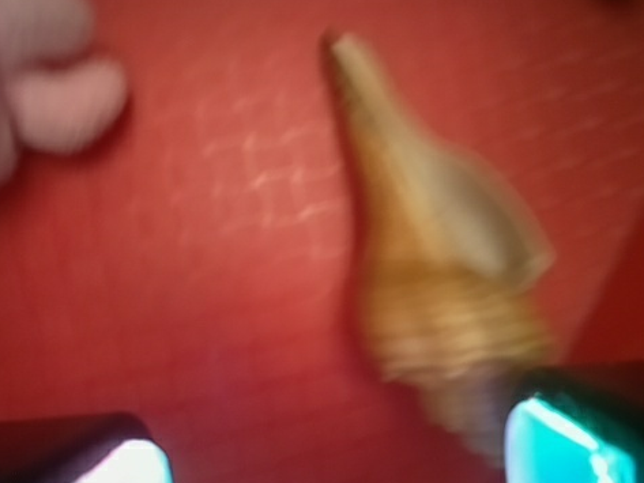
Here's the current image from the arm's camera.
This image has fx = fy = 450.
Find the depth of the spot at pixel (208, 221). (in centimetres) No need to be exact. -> I'd say 9 cm.
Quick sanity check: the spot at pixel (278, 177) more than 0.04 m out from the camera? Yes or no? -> yes
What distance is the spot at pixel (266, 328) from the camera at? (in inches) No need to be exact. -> Close to 4 in.
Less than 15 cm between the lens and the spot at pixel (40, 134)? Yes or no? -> yes
